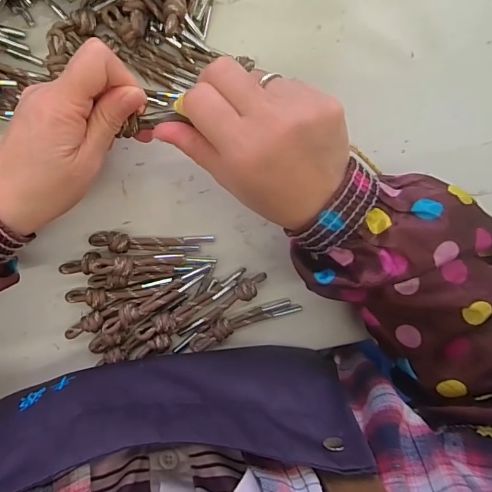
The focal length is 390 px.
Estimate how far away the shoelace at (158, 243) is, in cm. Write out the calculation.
Edge pixels: (88, 241), (214, 241)
True size ≈ 9.6 cm
Size in pixels = 214 − 88 = 126 px
Depth = focal length × true size / size in pixels = 390 × 9.6 / 126 = 29.7 cm
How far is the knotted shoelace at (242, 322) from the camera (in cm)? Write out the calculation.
Edge pixels: (188, 349), (298, 303)
True size ≈ 9.3 cm
Size in pixels = √((298 − 188)² + (349 − 303)²) = 119 px
Depth = focal length × true size / size in pixels = 390 × 9.3 / 119 = 30.5 cm
